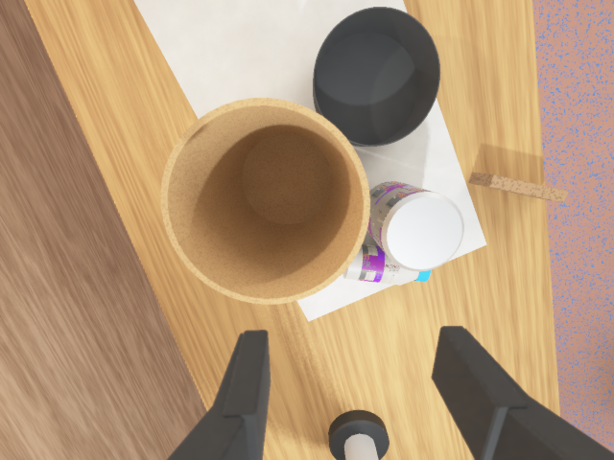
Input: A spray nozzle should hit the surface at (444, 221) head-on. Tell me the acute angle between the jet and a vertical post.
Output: 0 deg
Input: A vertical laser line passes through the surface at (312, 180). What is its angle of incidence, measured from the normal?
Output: 0 deg
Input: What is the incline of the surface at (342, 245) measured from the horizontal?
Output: 90 deg
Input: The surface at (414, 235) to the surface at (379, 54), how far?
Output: 20 cm
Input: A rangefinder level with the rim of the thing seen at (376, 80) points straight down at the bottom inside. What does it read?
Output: 5 cm
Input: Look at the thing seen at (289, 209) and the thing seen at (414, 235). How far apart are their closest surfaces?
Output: 4 cm
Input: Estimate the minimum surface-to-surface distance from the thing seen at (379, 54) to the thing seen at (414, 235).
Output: 4 cm
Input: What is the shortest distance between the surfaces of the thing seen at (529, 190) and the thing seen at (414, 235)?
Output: 6 cm
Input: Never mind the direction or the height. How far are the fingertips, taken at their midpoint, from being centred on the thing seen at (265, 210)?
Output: 6 cm
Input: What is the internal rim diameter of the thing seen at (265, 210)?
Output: 11 cm
